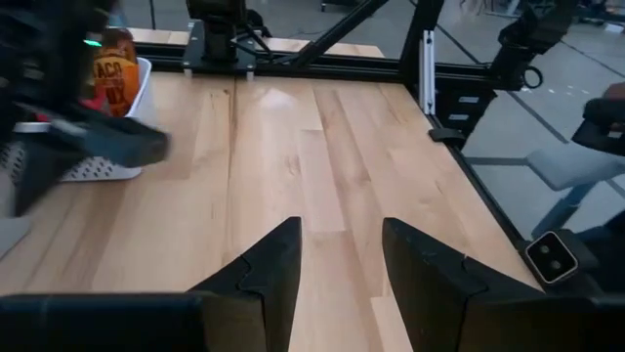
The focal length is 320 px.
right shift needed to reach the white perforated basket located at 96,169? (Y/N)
N.
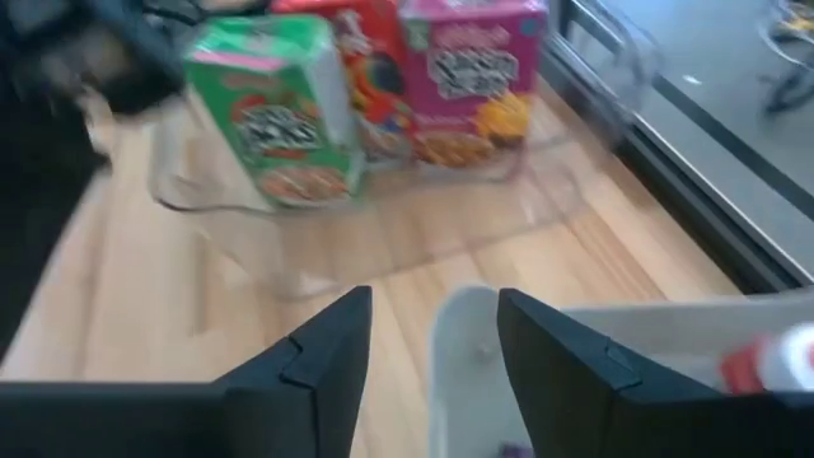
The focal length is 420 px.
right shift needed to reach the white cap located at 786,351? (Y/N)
Y.
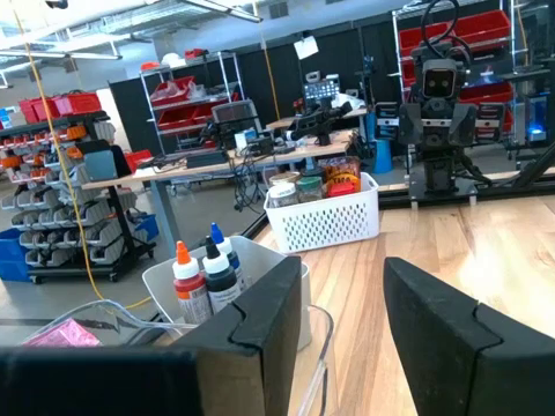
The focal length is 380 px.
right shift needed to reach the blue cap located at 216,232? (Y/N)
N.
